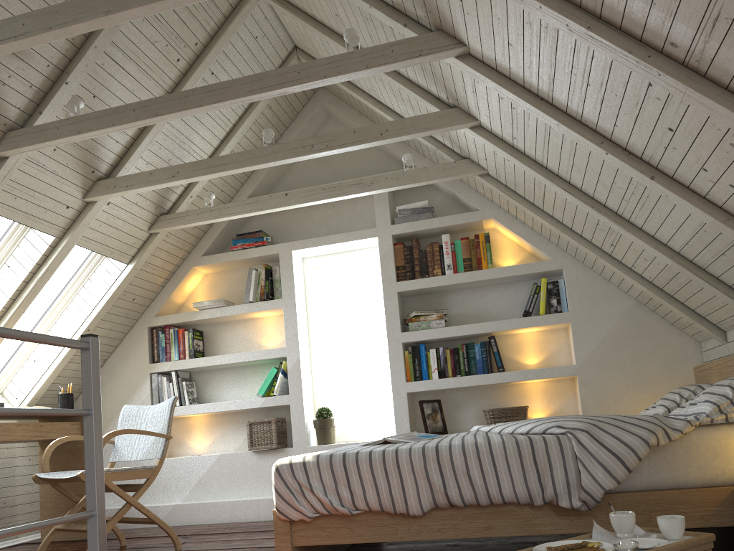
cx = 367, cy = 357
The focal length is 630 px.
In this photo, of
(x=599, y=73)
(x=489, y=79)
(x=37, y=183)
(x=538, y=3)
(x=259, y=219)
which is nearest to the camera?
(x=538, y=3)

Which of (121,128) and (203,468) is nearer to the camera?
(121,128)

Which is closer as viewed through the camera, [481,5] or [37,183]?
[481,5]

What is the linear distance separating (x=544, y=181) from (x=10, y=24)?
2.16 meters

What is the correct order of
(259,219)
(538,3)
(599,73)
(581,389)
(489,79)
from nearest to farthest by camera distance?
(538,3) < (599,73) < (489,79) < (581,389) < (259,219)

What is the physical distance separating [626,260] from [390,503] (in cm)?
193

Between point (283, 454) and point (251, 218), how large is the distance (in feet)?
5.70

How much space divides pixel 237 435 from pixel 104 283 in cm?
136

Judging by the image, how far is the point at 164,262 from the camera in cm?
431

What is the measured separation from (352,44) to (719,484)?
2.04m

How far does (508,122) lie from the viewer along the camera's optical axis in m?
2.67

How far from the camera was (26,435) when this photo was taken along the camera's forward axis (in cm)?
355

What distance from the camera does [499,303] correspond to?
13.5ft

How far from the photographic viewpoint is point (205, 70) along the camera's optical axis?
3385 mm

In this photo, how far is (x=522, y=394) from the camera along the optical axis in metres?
4.02

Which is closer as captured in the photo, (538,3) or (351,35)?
(538,3)

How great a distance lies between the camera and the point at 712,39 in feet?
4.73

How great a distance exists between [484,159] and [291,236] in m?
1.66

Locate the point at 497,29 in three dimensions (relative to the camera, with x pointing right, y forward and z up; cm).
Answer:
(43, 206, 107)

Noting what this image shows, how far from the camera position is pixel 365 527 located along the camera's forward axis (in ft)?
7.10

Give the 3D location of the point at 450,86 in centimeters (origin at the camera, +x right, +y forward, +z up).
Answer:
(37, 276, 118)

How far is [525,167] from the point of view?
9.48 feet

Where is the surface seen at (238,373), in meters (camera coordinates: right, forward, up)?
(-0.92, 4.52, -0.11)
